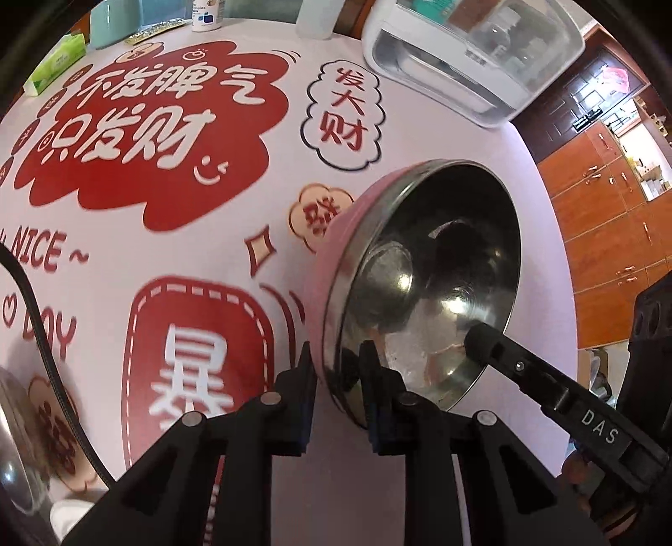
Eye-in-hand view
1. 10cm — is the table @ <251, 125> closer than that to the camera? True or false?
False
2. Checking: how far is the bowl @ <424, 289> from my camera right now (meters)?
0.141m
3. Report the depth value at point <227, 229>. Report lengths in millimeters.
154mm
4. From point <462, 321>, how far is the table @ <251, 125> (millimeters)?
219mm
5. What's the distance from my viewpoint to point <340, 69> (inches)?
9.6in
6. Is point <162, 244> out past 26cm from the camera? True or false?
False
